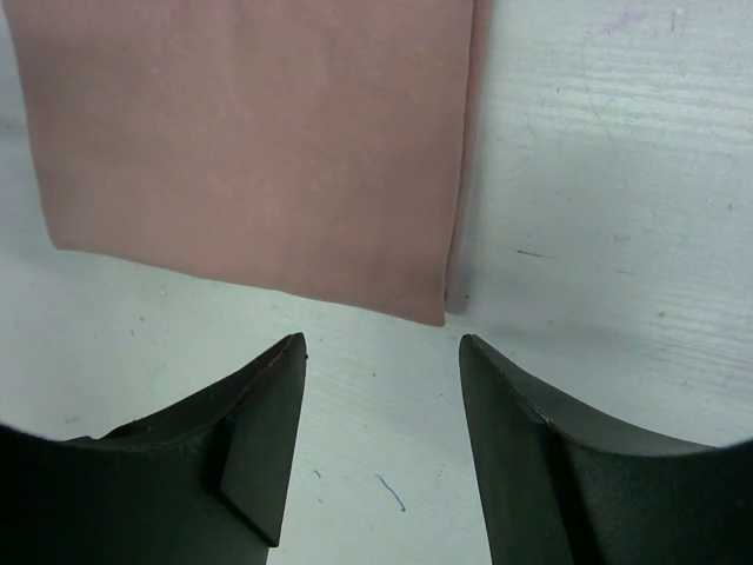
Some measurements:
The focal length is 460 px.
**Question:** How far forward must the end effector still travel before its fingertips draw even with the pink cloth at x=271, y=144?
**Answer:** That'd be 0.104 m.

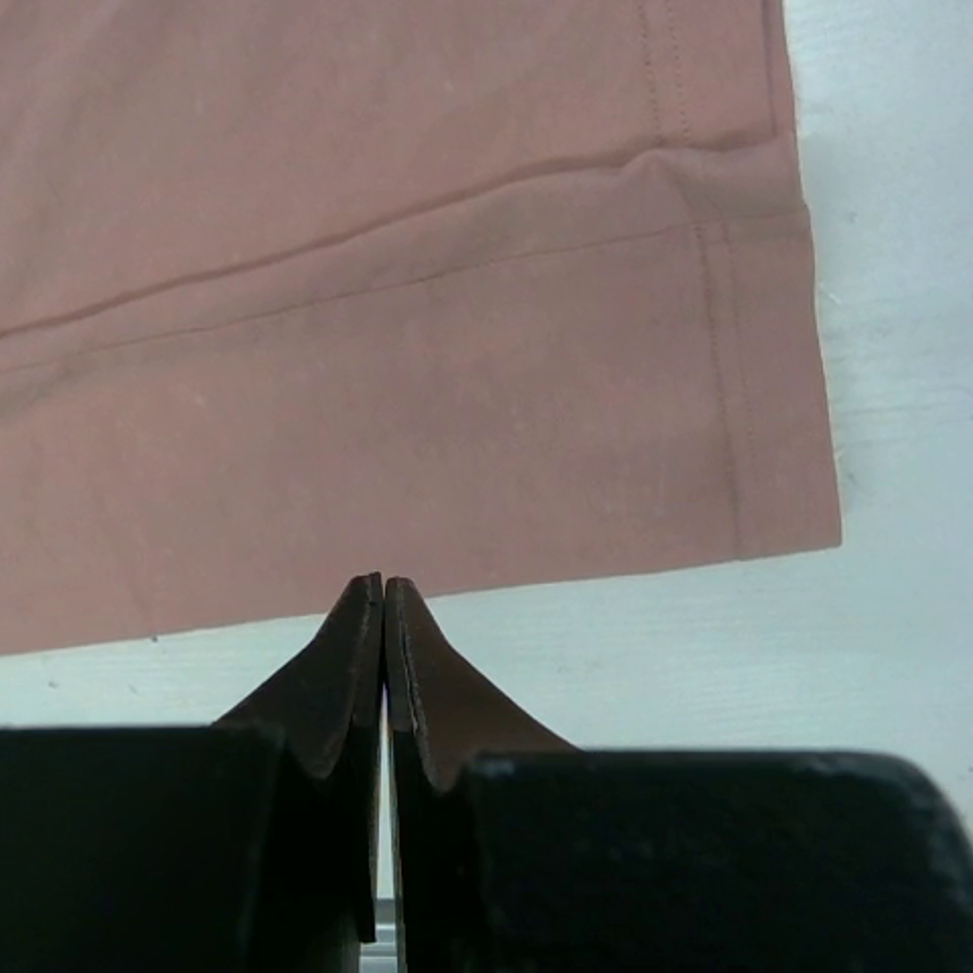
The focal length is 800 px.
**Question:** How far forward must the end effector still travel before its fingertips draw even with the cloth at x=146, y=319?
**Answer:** That'd be 0.112 m.

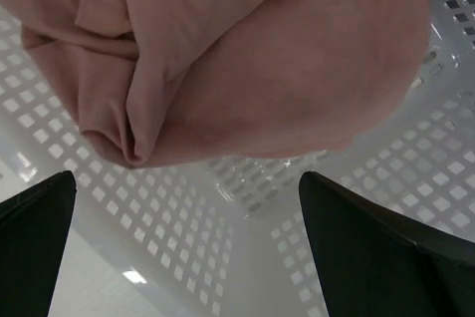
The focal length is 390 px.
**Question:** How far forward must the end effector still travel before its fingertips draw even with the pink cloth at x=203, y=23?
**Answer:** That'd be 0.091 m.

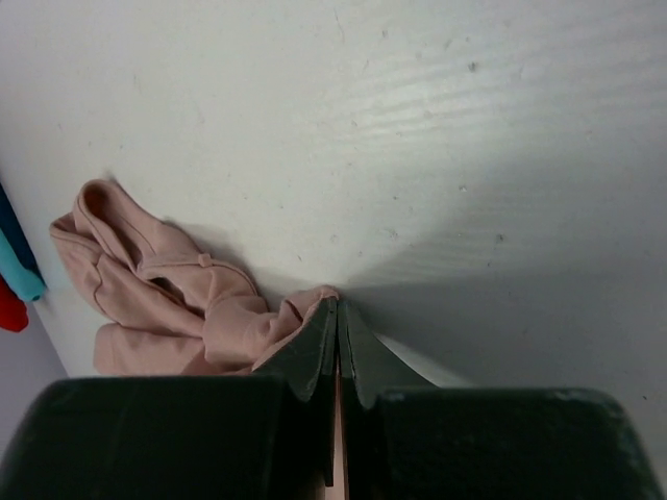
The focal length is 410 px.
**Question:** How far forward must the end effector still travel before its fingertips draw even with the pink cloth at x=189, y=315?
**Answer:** That'd be 0.029 m.

